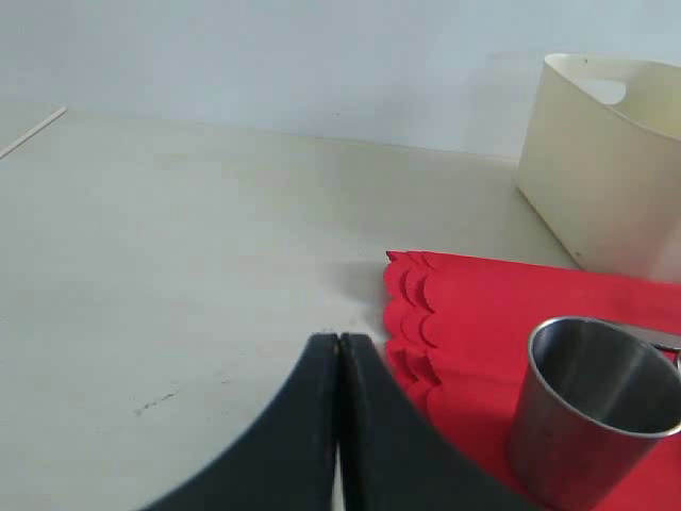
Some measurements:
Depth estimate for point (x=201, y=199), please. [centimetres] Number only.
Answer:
53
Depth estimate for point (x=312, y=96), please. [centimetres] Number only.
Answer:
67
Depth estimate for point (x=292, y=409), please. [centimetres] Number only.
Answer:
8
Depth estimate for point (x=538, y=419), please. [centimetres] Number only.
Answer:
26
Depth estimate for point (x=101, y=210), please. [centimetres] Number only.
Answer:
49
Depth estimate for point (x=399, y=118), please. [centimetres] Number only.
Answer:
68
